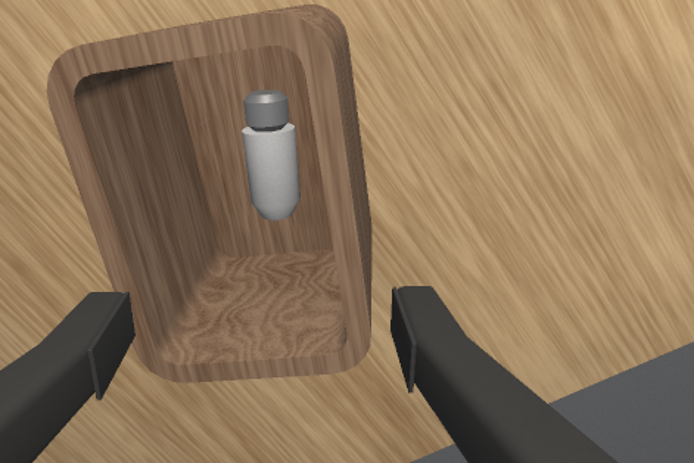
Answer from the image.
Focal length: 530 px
distance gripper fingertips→the bin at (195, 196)?
A) 3 centimetres
B) 5 centimetres
C) 11 centimetres
D) 1 centimetre
C
Is the pointing axis of your fingers within 2 centimetres of the spot at (153, 239)?
A) Yes
B) No
B
How far from the tips of my gripper is the plug?
A) 9 centimetres
B) 14 centimetres
A
